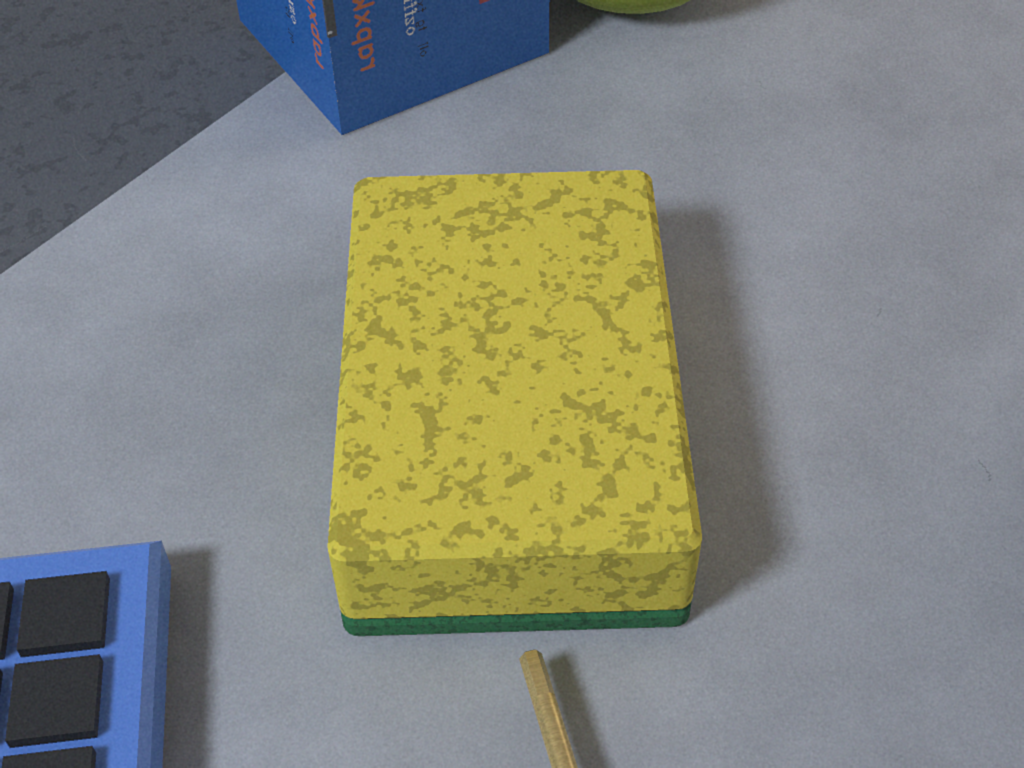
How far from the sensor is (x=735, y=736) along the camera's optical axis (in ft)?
0.882

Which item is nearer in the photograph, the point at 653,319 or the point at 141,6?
the point at 653,319

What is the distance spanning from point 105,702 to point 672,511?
0.114 meters

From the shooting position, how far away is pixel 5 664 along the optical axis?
0.871 feet

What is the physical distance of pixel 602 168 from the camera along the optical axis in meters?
0.380

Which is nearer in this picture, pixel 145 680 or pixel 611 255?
pixel 145 680

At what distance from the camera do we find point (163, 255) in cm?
35.9

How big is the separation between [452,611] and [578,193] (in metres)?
0.108

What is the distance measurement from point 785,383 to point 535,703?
0.107m

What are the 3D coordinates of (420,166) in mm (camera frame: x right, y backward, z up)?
(-25, -381, 60)

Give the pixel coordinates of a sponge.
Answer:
(510, 410)

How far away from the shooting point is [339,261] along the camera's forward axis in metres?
0.357

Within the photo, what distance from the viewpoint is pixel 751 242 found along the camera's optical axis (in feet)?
1.181

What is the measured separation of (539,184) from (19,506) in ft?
0.460

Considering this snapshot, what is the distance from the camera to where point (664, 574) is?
0.882ft

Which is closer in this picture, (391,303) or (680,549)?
(680,549)

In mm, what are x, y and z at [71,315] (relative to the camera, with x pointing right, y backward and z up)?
(-111, -346, 17)

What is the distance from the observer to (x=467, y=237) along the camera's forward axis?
12.51 inches
